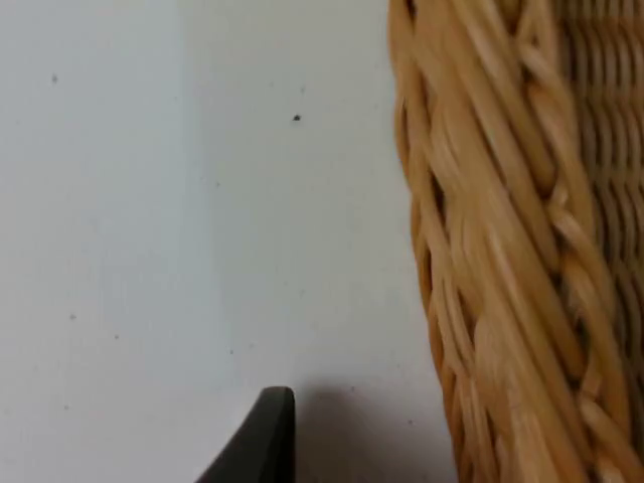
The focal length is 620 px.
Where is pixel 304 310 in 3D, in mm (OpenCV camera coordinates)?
(-5, 12, 131)

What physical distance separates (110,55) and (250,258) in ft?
0.174

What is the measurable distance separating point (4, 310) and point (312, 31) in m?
0.086

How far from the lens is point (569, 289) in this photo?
10.3 centimetres

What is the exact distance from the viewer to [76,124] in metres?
0.131

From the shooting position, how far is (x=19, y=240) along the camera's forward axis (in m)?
0.123

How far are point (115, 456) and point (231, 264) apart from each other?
0.144ft

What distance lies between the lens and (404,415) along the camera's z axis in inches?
5.21

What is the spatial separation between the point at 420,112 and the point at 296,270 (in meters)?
0.041

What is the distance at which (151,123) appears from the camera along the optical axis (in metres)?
0.132

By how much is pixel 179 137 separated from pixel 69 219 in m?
0.028

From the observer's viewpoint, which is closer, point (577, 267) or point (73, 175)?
point (577, 267)

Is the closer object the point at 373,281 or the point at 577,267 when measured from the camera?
the point at 577,267

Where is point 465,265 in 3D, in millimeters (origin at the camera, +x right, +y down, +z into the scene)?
(25, 2, 111)

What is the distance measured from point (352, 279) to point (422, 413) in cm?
3.2

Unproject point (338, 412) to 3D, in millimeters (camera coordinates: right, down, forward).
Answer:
(3, 34, 130)

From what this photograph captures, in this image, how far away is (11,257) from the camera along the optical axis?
0.122 metres

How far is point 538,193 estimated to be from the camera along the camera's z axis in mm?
106

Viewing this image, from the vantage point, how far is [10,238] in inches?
4.83

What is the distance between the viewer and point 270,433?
93mm

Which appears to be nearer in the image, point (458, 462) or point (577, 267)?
point (577, 267)
